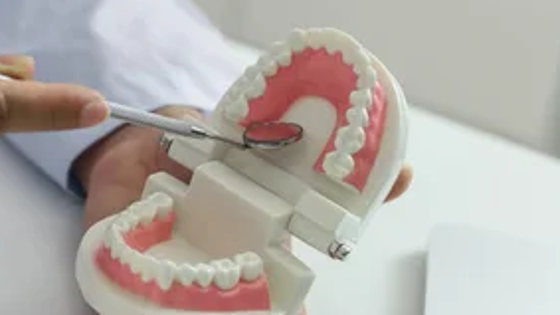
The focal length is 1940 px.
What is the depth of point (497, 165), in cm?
96.6
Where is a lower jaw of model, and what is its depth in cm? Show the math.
Position in the image: (181, 274)
Edge pixels: (105, 232), (268, 304)
Size in pixels = sqrt((268 - 105)^2 + (304 - 232)^2) = 178 px
Physical size ≈ 6.7 cm
Depth = focal length * physical size / size in pixels = 1940 * 6.7 / 178 = 73.0 cm
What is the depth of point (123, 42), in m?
0.939
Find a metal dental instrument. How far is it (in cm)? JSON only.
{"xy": [149, 119], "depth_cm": 72.5}
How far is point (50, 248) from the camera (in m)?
0.844
